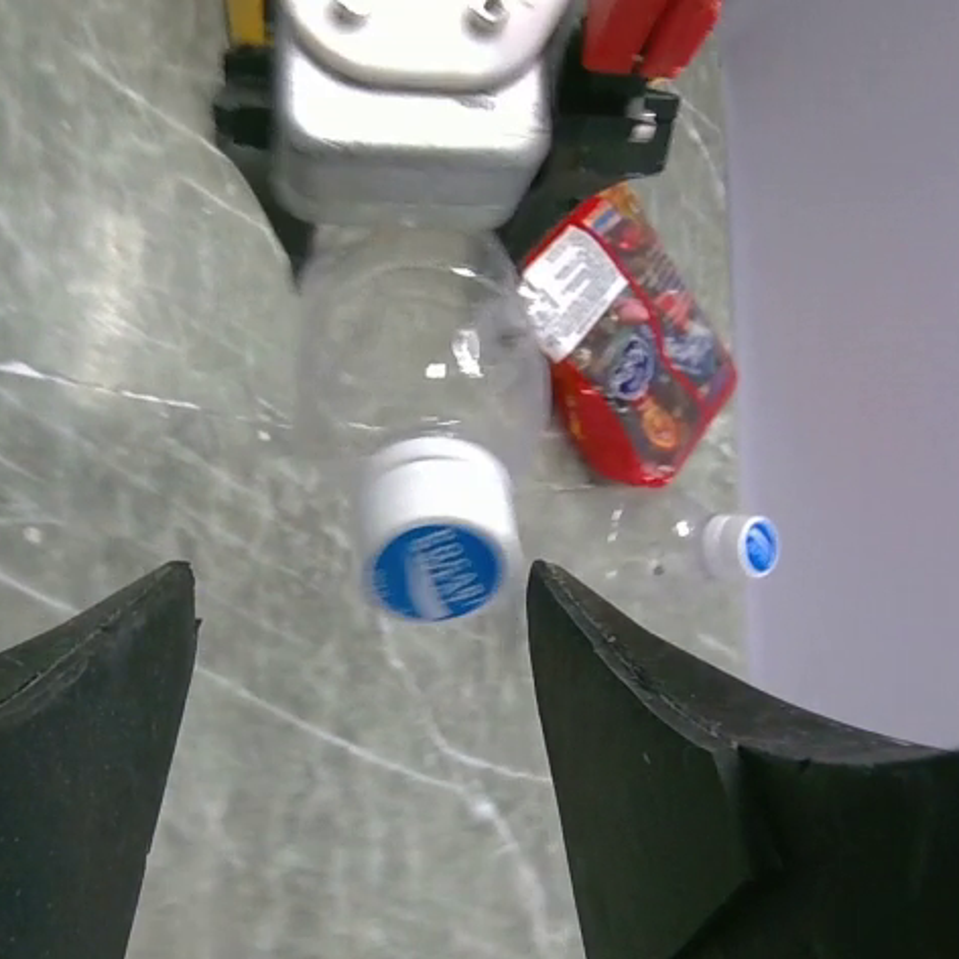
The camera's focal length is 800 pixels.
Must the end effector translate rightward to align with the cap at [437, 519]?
yes
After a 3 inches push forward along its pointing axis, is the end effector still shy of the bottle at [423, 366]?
no
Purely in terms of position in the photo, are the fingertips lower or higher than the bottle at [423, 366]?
lower
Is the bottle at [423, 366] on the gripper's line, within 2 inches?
yes
